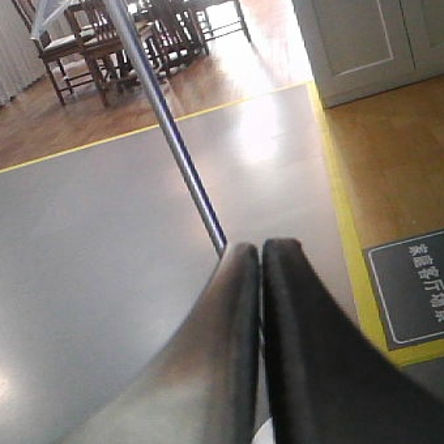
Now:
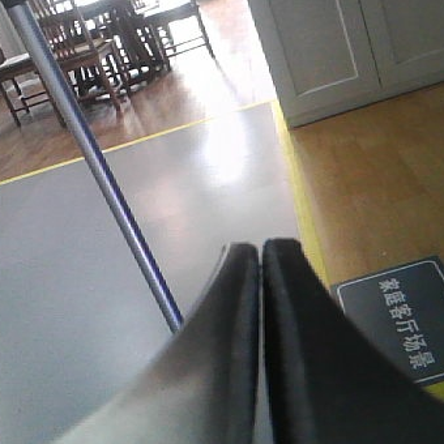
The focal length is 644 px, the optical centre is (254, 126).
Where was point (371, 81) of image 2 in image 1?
[406, 63]
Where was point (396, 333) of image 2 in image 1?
[423, 291]
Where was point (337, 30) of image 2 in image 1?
[373, 13]
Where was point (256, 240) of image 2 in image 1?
[292, 210]
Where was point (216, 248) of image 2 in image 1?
[253, 216]
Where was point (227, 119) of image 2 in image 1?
[264, 99]
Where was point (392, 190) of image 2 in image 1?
[423, 165]
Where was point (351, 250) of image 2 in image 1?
[383, 218]
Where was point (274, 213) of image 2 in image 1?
[309, 185]
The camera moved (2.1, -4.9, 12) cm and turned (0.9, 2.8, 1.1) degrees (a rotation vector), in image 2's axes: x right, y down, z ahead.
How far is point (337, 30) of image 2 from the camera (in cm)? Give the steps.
Same point in image 1: (373, 13)
Lens distortion: small
Without the rotation = (373, 13) rotated by (-0.9, -2.8, -1.1) degrees = (338, 22)
Parallax in y = 22 - 30 = -8 px, too small to triangulate
Depth by eye: about 280.7 cm
